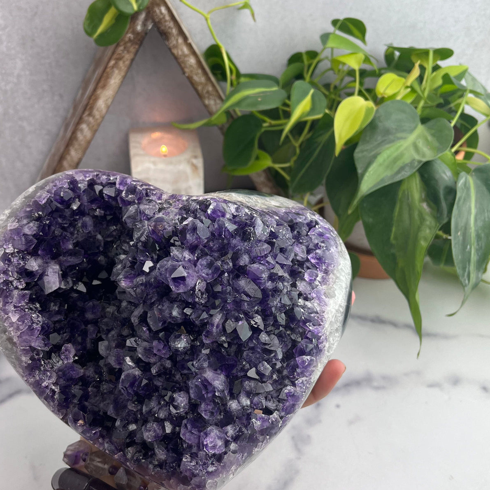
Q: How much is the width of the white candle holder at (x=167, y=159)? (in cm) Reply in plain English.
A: 7.8 centimetres
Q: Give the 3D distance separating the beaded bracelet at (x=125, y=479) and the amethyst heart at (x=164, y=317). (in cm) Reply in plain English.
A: About 11.8 centimetres.
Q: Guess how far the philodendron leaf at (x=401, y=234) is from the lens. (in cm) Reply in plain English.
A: Estimated at 51.8 centimetres.
